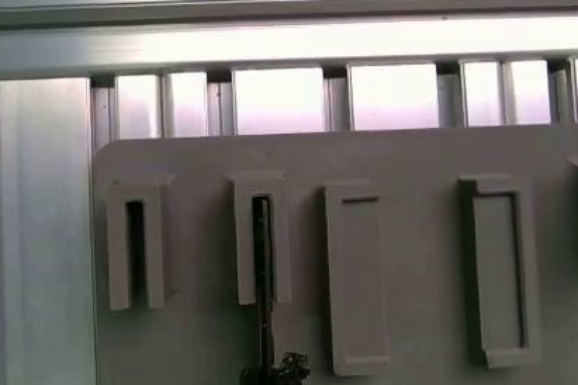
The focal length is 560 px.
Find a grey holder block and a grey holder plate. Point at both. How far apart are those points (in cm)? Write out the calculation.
Grey holder block: pixel (497, 203), depth ~ 17.4 cm
Grey holder plate: pixel (456, 305), depth ~ 18.1 cm
Gap in the image plane ~ 3.5 cm
Depth gap = 18.1 - 17.4 = 0.7 cm
Straight-line distance = sqrt(gap in the image plane**2 + depth gap**2) = sqrt(3.5**2 + 0.7**2) = 3.6 cm
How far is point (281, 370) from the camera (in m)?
0.158
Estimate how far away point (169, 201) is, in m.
0.180
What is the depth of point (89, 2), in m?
0.189
